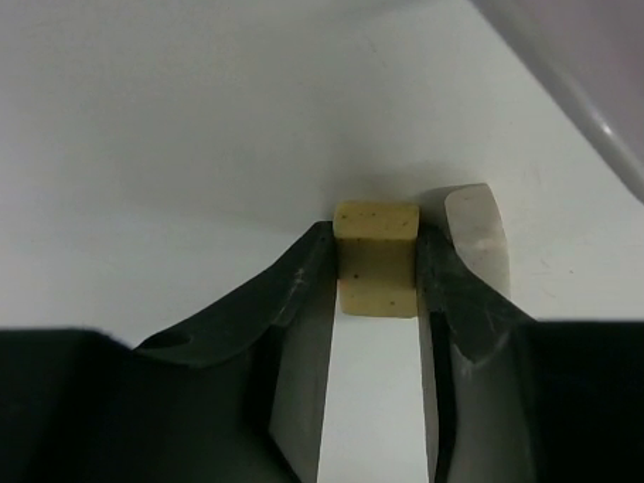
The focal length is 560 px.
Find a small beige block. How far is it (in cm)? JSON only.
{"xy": [375, 233], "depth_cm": 13.7}
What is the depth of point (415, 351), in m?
0.19
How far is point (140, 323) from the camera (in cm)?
19.5
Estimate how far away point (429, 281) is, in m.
0.10
